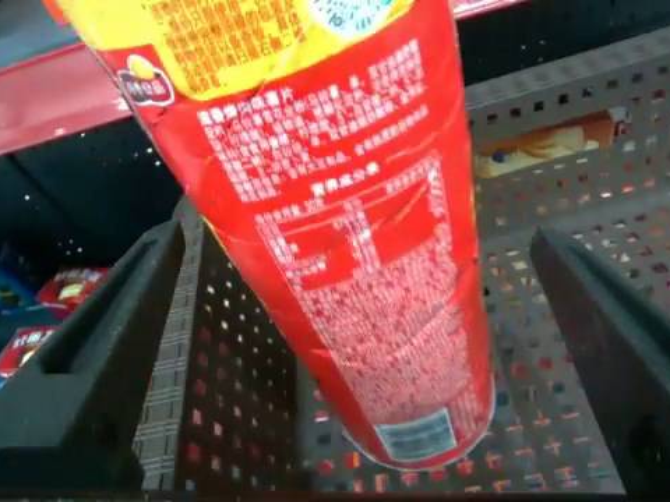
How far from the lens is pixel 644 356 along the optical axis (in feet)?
0.25

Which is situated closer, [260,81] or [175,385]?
[260,81]

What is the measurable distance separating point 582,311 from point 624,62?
165 millimetres

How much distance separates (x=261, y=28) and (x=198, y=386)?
0.13 meters

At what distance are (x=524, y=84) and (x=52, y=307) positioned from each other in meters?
0.61

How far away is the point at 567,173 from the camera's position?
0.727ft

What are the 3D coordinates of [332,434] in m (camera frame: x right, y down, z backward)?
(-0.001, 0.082, -0.204)

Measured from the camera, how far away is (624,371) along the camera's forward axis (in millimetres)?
81

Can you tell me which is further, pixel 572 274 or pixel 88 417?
pixel 572 274

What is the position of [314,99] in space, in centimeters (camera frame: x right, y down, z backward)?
(-0.3, -2.3, -7.1)

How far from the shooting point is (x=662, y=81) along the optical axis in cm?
20.5

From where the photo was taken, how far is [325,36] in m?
0.07

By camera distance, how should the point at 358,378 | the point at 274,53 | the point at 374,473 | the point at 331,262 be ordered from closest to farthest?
the point at 274,53 → the point at 331,262 → the point at 358,378 → the point at 374,473

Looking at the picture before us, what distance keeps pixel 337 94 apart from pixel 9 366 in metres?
0.60

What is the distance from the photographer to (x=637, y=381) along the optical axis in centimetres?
7.8

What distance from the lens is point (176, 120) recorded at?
0.07 m

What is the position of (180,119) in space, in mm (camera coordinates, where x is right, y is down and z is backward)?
(-25, -21, -74)

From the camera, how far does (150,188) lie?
2.017 ft

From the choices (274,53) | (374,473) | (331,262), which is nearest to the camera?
(274,53)

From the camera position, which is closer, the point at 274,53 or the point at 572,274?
the point at 274,53

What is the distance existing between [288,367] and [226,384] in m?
0.05

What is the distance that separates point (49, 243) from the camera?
687 millimetres
